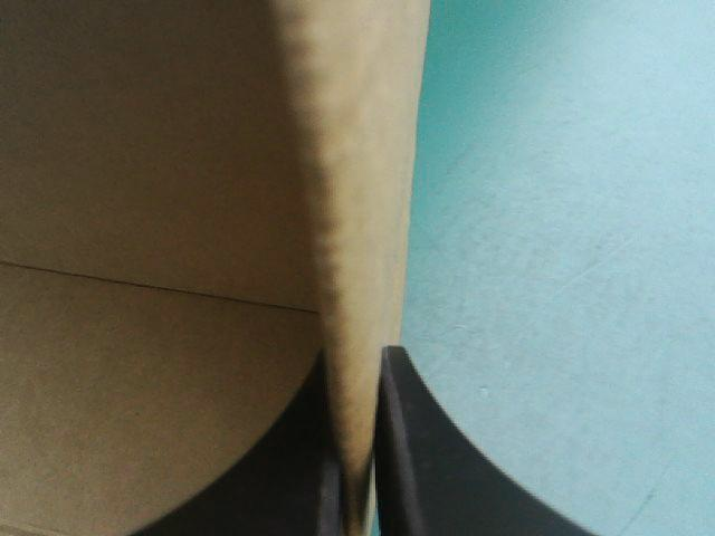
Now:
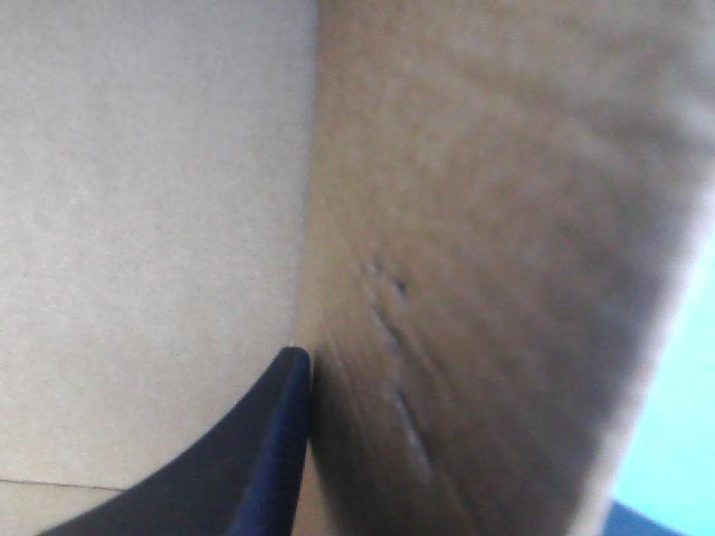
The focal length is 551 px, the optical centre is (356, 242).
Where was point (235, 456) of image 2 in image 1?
on the gripper
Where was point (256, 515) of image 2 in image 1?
on the gripper
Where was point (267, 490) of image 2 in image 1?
on the gripper
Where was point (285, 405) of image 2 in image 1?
on the gripper
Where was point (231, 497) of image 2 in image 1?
on the gripper
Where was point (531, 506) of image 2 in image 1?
on the gripper
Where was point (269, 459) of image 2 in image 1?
on the gripper
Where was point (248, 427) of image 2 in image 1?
on the gripper
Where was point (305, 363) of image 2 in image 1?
on the gripper
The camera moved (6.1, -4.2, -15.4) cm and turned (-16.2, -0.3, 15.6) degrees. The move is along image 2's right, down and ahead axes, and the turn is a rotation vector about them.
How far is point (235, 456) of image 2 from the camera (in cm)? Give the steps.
In image 1: it moves with the camera, so can't triangulate
Depth by eye ~ 7.7 cm
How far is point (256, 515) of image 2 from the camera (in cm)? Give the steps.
In image 1: it moves with the camera, so can't triangulate
Depth by eye ~ 6.5 cm
